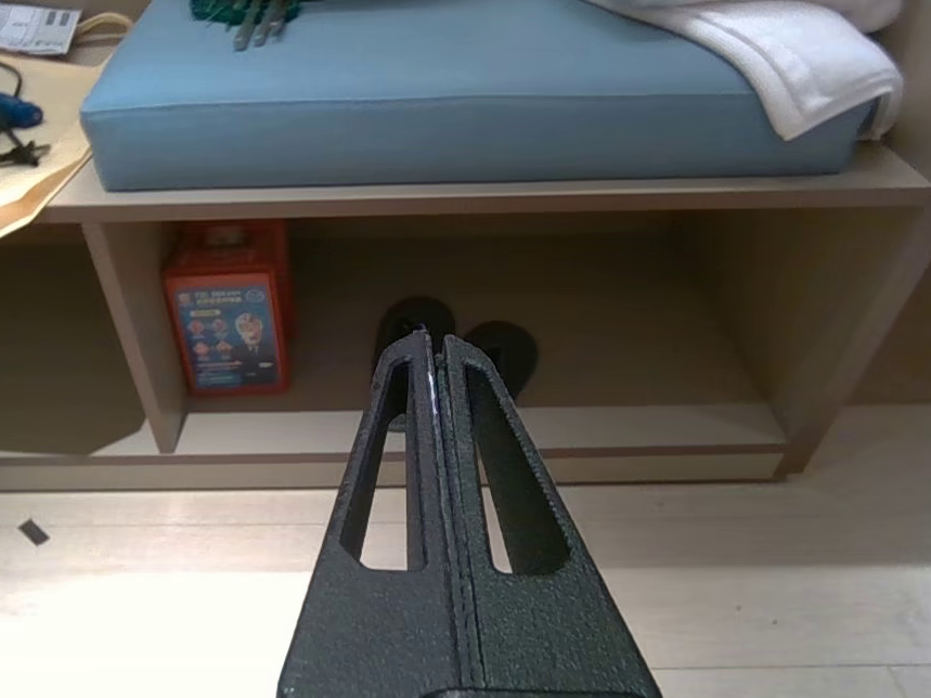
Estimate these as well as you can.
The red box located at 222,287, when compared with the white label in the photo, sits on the right.
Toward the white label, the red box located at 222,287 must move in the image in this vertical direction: up.
